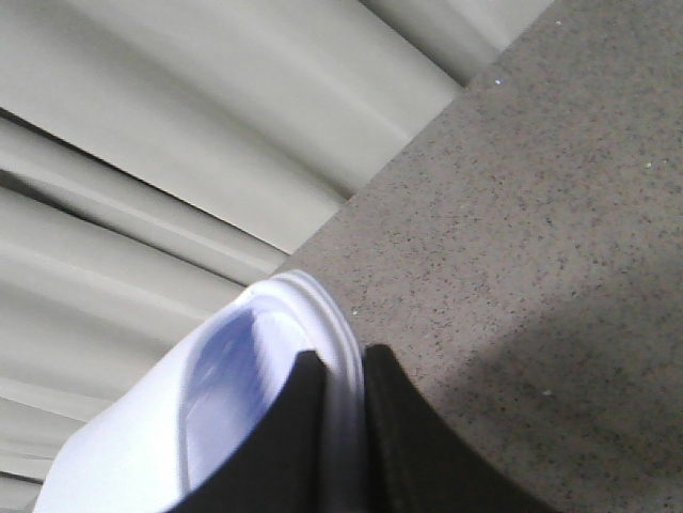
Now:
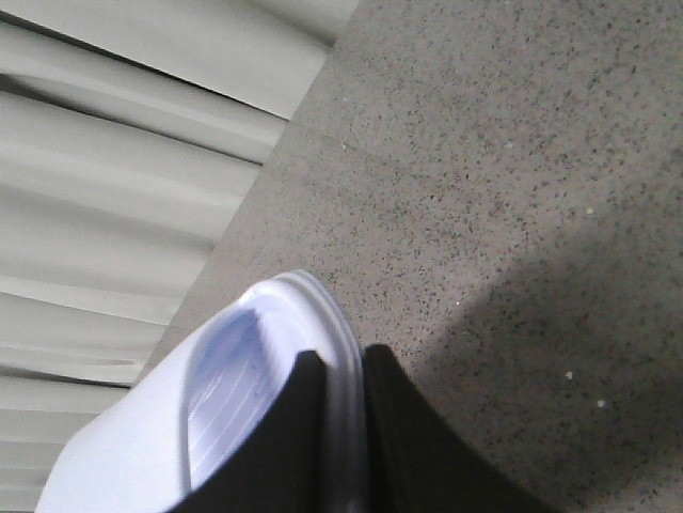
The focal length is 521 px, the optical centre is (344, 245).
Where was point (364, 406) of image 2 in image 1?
on the gripper
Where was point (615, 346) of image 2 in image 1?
out of view
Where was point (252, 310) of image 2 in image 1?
moved
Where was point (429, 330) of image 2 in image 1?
out of view
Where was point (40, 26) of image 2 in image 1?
[60, 136]
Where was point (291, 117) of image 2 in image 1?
[292, 252]
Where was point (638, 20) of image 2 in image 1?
out of view
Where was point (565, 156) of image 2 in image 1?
[612, 435]
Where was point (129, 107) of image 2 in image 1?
[130, 220]
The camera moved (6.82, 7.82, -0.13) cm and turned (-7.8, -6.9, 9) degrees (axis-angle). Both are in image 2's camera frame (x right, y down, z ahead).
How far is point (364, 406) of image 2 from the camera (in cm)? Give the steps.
Same point in image 1: it moves with the camera, so can't triangulate
Depth ≈ 9.5 cm
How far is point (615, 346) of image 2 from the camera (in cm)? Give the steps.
Same point in image 1: out of view, so can't triangulate
Depth ≈ 21.0 cm
